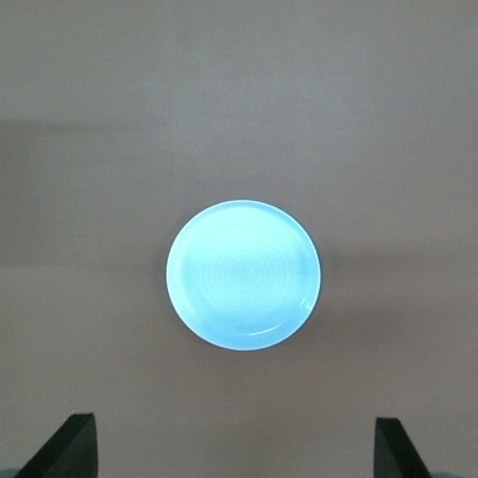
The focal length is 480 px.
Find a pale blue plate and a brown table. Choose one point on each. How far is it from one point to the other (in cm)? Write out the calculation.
Pale blue plate: pixel (243, 275), depth ≈ 58.6 cm
Brown table: pixel (465, 107), depth ≈ 54.9 cm
Gap in the image plane ≈ 32.6 cm
Depth gap = 58.6 − 54.9 = 3.7 cm
Straight-line distance = √(gap in the image plane² + depth gap²) = √(32.6² + 3.7²) = 32.8 cm
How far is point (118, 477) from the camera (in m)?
0.64
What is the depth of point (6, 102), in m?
0.55
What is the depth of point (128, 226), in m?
0.58
